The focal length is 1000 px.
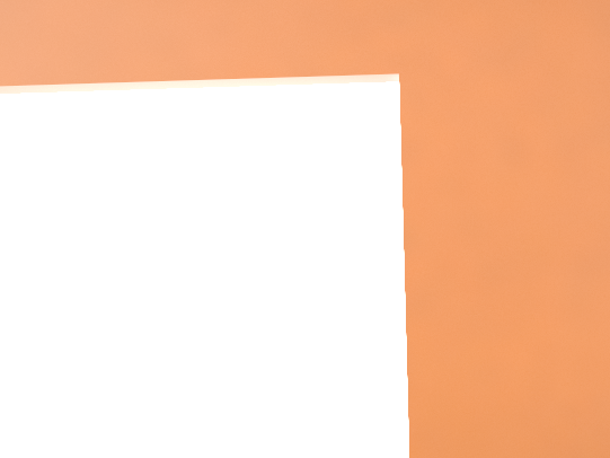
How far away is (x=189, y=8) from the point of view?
3.45 metres

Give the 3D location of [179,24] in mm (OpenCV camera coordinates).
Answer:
(-417, -687, 3446)

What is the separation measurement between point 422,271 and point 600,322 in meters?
0.60

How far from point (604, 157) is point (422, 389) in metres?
0.97

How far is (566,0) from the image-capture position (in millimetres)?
3323

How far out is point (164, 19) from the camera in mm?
3453

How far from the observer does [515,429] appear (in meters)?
3.17

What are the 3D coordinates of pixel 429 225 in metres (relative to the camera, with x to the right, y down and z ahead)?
(0.41, -0.01, 3.28)

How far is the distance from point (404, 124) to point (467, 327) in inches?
27.7

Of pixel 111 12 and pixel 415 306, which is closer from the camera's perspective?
pixel 415 306

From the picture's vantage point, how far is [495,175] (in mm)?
3275

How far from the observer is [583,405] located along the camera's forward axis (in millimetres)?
3155

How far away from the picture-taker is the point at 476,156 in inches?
130

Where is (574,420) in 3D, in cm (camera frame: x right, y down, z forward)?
(87, 62, 315)

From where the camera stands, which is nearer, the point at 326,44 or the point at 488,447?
the point at 488,447

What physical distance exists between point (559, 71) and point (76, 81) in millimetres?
1620

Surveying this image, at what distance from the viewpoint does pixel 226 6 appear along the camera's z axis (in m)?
3.44

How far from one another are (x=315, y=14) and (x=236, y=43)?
0.28 m

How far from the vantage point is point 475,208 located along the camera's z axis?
129 inches

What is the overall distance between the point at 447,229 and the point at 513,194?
0.81ft
